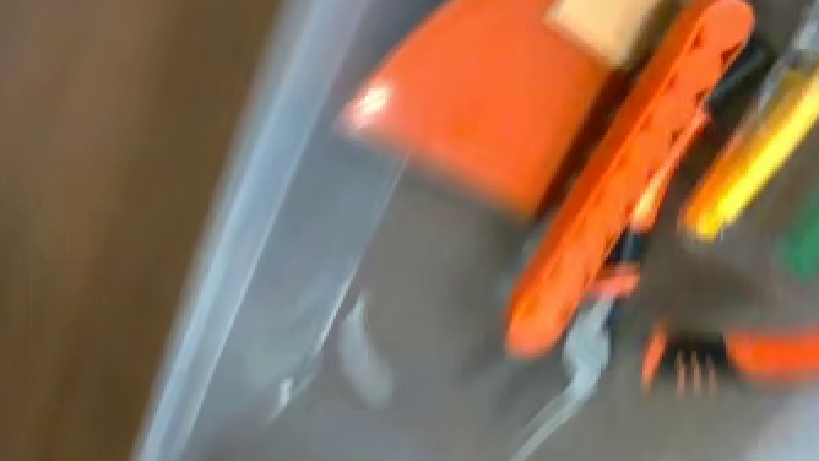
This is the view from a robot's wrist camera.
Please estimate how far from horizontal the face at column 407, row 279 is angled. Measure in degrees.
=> approximately 0 degrees
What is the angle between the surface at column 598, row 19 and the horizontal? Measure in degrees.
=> approximately 23 degrees
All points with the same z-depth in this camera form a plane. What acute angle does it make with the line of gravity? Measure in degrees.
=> approximately 66 degrees
